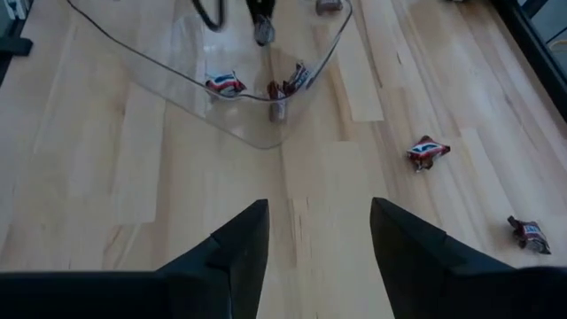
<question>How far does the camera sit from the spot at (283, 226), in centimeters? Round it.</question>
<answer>Approximately 30 centimeters.</answer>
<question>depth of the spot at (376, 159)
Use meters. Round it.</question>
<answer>Approximately 0.34 meters.</answer>
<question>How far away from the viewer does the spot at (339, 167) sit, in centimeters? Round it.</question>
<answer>Approximately 33 centimeters.</answer>
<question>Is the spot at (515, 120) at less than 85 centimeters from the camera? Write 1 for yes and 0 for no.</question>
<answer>1</answer>
